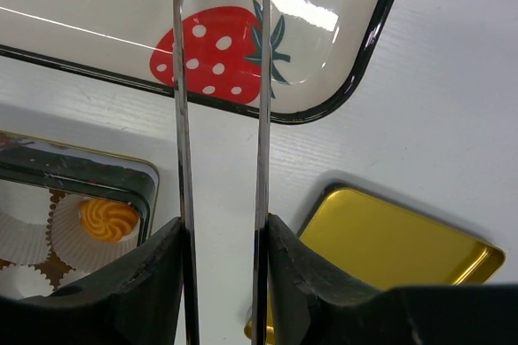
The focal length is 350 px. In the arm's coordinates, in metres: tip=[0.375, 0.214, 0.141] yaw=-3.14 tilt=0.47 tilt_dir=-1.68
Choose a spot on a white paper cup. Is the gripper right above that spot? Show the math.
White paper cup: pixel (17, 282)
Going straight down, the gripper lands at: (222, 144)
Offset right in the image ≈ -0.158 m
Offset up in the image ≈ -0.098 m
Image right, in the arm's axes = (cos(yaw), sin(yaw)) = (cos(-3.14), sin(-3.14)) = (-1.000, -0.002)
Image up, in the arm's axes = (-sin(yaw), cos(yaw)) = (0.002, -1.000)
Move = offset right × image right + offset up × image up = -0.158 × (-1.000, -0.002) + (-0.098) × (0.002, -1.000) = (0.158, 0.098) m
New position = tip + move = (0.375, 0.214) + (0.158, 0.098) = (0.533, 0.312) m
Distance to move = √(0.158² + 0.098²) = 0.186 m
Lined up (within 0.02 m)? 0.186 ≥ 0.02, so no
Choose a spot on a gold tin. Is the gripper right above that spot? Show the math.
Gold tin: pixel (385, 244)
Going straight down, the gripper lands at: (222, 144)
Offset right in the image ≈ 0.135 m
Offset up in the image ≈ -0.092 m
Image right, in the arm's axes = (cos(yaw), sin(yaw)) = (cos(-3.14), sin(-3.14)) = (-1.000, -0.002)
Image up, in the arm's axes = (-sin(yaw), cos(yaw)) = (0.002, -1.000)
Move = offset right × image right + offset up × image up = 0.135 × (-1.000, -0.002) + (-0.092) × (0.002, -1.000) = (-0.135, 0.092) m
New position = tip + move = (0.375, 0.214) + (-0.135, 0.092) = (0.240, 0.306) m
Distance to move = √((-0.135)² + 0.092²) = 0.163 m
Lined up (within 0.02 m)? 0.163 ≥ 0.02, so no
